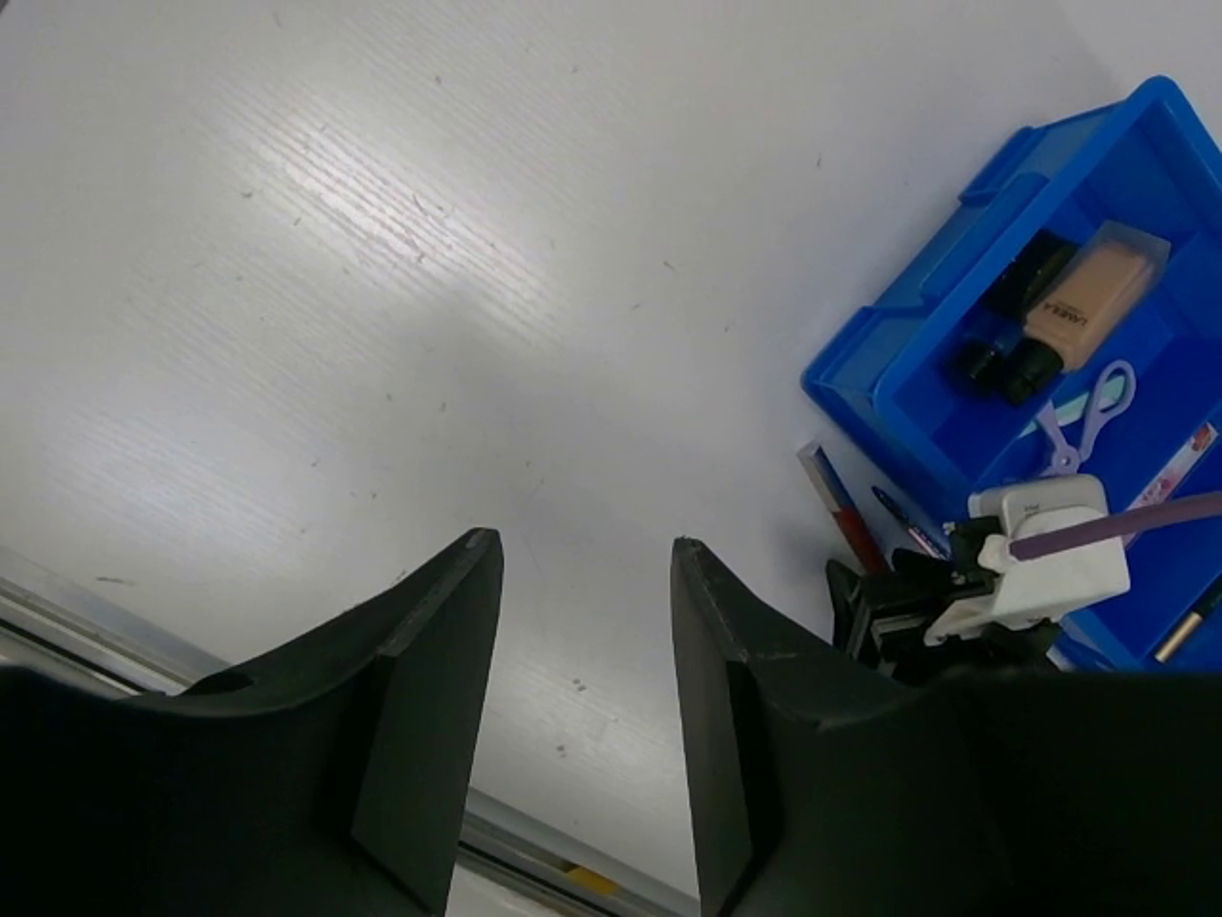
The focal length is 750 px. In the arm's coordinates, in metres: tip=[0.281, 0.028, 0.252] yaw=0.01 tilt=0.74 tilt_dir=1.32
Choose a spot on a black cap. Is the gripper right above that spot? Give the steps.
Black cap: at (1033, 363)
Where the gripper would land: (491, 415)
Gap right in the picture ≈ 0.255 m
Gap up in the picture ≈ 0.030 m
Picture right, in the arm's axes = (cos(yaw), sin(yaw)) = (cos(0.01), sin(0.01)) = (1.000, 0.010)
Picture up, in the arm's axes = (-sin(yaw), cos(yaw)) = (-0.010, 1.000)
Move = gap right × picture right + gap up × picture up = 0.255 × (1.000, 0.010) + 0.030 × (-0.010, 1.000) = (0.255, 0.033) m
Goal = tip + move = (0.281, 0.028) + (0.255, 0.033) = (0.536, 0.061) m
Distance to move = √(0.255² + 0.033²) = 0.257 m
Lined up (within 0.02 m)? 0.257 ≥ 0.02, so no
